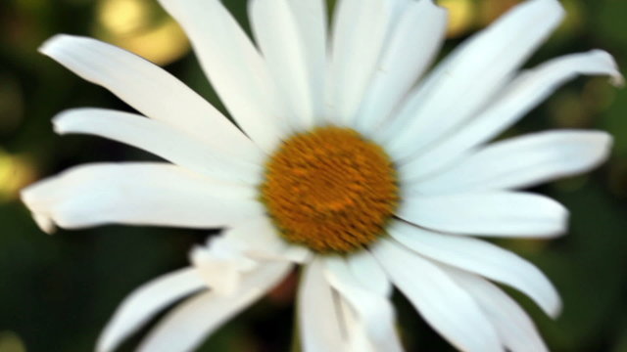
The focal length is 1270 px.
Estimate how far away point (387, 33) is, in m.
0.17
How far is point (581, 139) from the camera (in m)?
0.16
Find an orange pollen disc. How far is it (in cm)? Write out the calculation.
Position in the image: (330, 190)
Edges: (265, 180), (398, 201)
Size in the image = √((398 − 265)² + (201 − 180)²) = 135 px
True size ≈ 1.8 cm
Depth = focal length × true size / size in the image = 1270 × 1.8 / 135 = 16.9 cm
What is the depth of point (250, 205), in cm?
16.4
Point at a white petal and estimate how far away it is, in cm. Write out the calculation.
Position in the image: (139, 198)
Edges: (22, 194), (261, 205)
Size in the image = √((261 − 22)² + (205 − 194)²) = 239 px
True size ≈ 2.8 cm
Depth = focal length × true size / size in the image = 1270 × 2.8 / 239 = 14.9 cm
